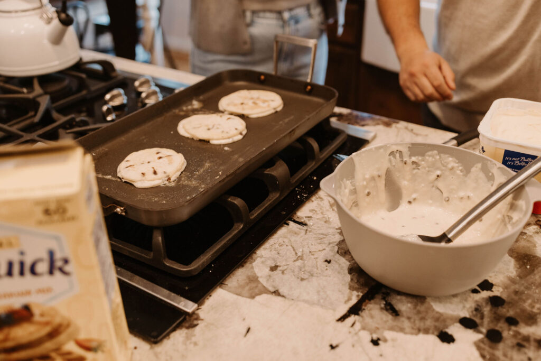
I want to know how far the pancake seen at <151, 167> is from the camera. (Unit: cm) Answer in a sentence.
=> I'd estimate 92.0 cm.
I want to know how far the stove burner grate seen at <225, 210> is from the camera. (Unit: cm) Answer in a sentence.
=> I'd estimate 93.7 cm.
I want to know how far the griddle pan seen at <201, 154> is from the camera. (Unit: cm) Answer in a sentence.
=> I'd estimate 99.5 cm.
